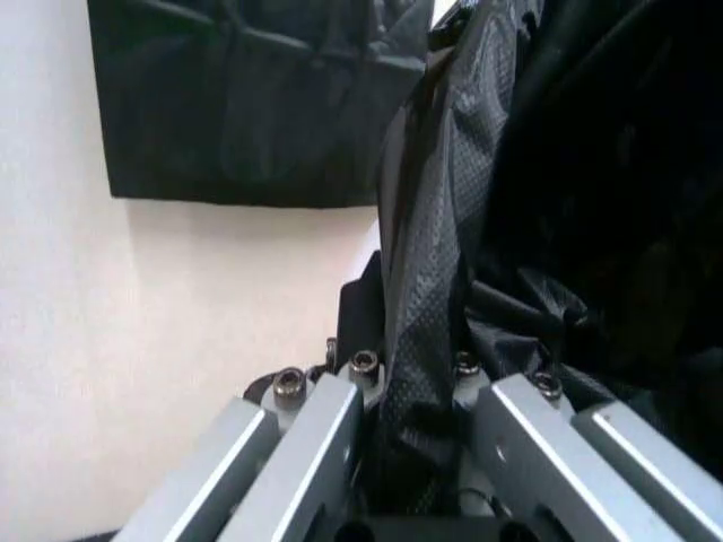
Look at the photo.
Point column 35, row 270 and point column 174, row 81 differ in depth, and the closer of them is point column 174, row 81.
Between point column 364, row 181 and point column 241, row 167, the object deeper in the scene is point column 364, row 181.
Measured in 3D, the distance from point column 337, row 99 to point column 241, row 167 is 103 millimetres.
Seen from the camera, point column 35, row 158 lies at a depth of 318 millimetres.
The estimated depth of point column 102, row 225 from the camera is 353 millimetres.
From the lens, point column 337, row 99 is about 351 millimetres away.
